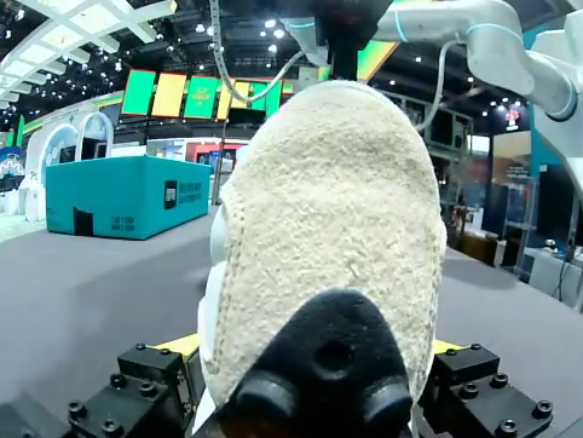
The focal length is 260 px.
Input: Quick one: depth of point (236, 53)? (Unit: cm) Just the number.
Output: 451.8
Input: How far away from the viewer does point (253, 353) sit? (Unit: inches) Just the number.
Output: 1.9
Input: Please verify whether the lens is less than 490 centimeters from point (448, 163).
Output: Yes
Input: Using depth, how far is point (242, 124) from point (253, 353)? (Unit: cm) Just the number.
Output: 268.8
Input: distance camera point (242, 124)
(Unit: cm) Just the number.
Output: 248.7
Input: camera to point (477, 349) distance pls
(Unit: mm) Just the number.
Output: 63
